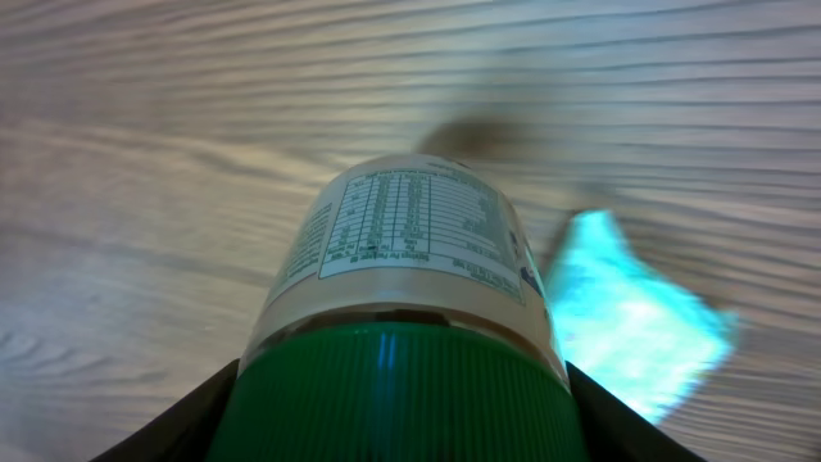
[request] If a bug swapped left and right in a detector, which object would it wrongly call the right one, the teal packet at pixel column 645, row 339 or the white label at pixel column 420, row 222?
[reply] the white label
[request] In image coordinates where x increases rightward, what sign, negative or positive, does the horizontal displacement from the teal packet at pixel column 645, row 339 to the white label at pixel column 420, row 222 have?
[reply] negative
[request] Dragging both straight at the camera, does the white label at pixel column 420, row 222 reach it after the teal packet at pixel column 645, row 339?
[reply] no
